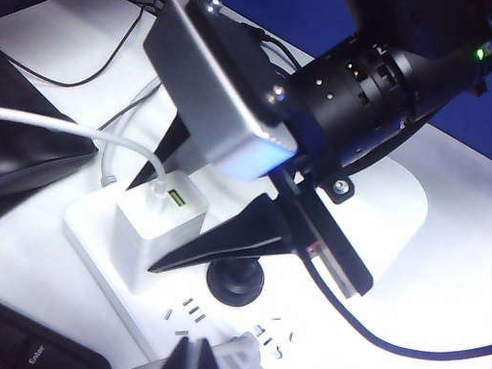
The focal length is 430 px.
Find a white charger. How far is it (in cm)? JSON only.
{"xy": [153, 228], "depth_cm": 22.5}
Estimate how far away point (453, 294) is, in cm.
42.8
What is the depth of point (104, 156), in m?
0.36
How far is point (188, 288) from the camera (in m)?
0.28
